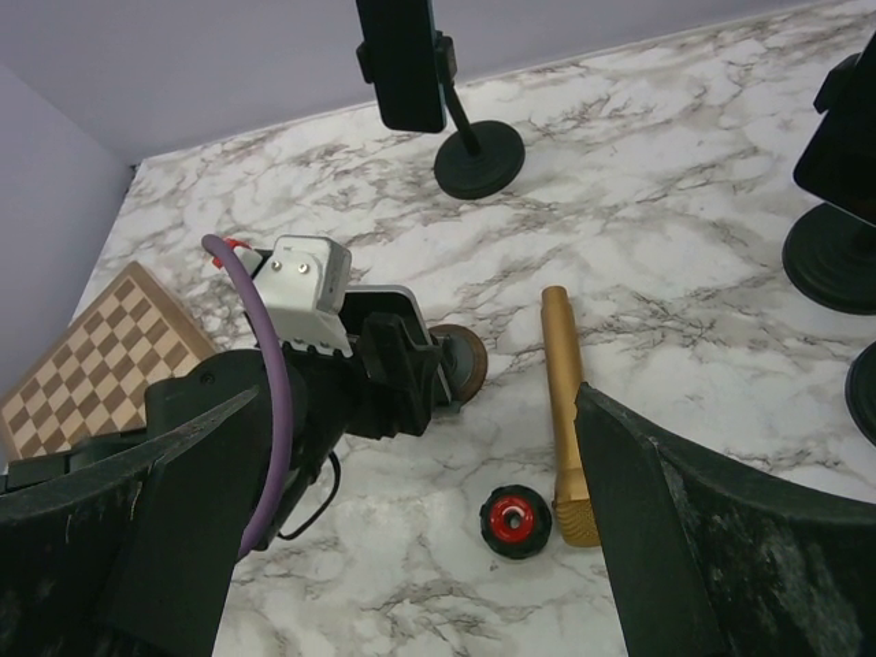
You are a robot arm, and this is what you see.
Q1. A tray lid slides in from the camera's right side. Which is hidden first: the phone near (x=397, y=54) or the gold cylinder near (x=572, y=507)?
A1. The gold cylinder

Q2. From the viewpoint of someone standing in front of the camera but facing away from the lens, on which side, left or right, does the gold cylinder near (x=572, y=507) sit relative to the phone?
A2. Right

